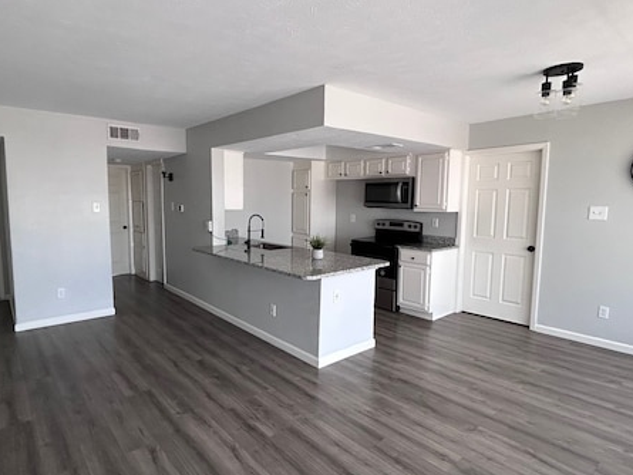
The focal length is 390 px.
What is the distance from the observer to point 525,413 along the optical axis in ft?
9.61

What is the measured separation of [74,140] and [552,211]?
5.41 m

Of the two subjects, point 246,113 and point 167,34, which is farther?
point 246,113

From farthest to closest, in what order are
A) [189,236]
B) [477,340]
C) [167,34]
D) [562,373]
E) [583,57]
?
[189,236]
[477,340]
[562,373]
[583,57]
[167,34]

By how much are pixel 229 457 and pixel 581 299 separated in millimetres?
3974

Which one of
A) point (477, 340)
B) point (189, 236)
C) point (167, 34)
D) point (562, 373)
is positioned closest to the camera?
point (167, 34)

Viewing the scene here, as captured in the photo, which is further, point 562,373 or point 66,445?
point 562,373

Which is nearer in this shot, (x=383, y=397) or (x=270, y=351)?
(x=383, y=397)

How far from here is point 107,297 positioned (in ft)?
15.1

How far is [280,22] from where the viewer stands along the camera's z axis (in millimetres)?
2064

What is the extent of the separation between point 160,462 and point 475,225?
176 inches

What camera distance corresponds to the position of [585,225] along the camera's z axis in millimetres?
4319

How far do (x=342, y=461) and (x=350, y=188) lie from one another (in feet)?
15.3

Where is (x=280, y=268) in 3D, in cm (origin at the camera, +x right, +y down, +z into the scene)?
(-34, 27, 344)

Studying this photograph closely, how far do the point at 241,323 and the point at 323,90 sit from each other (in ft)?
8.66

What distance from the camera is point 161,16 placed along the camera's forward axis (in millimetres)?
1943

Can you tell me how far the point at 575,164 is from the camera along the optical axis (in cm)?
434

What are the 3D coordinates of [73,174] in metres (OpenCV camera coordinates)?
(-2.84, -0.74, 4.21)

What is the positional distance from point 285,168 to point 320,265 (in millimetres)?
3482

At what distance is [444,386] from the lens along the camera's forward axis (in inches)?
128

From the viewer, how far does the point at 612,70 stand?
10.2 ft

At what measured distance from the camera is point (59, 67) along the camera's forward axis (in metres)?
2.62

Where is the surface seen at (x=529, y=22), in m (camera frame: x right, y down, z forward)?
(1.12, -1.14, 2.20)
